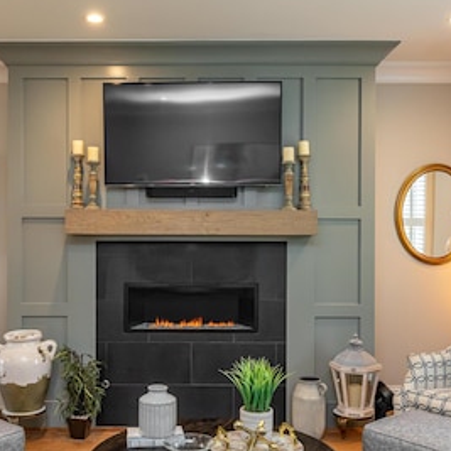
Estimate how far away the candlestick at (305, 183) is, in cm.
388.3
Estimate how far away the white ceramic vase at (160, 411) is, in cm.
229.7
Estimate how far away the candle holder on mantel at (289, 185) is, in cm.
385.9
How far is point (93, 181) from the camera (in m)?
3.902
